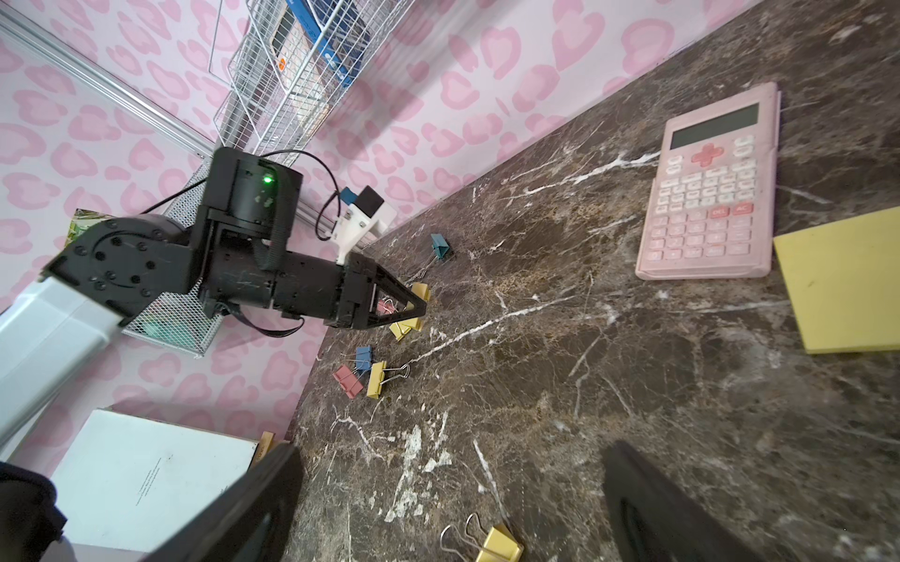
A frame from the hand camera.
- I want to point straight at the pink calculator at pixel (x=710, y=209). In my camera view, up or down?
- up
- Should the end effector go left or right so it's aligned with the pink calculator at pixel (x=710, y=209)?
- right
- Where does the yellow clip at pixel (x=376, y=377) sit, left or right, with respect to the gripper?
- left
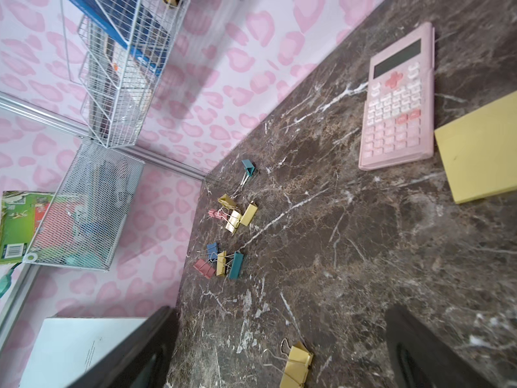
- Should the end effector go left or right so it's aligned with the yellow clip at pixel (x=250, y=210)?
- left
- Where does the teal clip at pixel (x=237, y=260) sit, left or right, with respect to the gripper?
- left
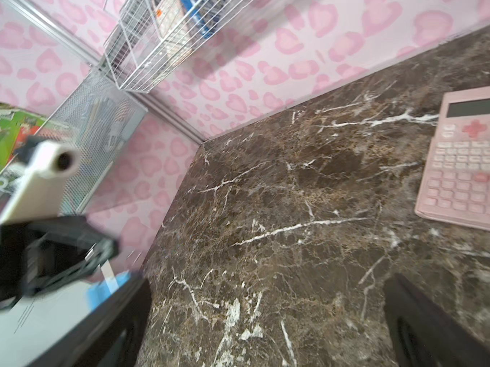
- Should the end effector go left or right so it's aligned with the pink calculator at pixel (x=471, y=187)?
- right
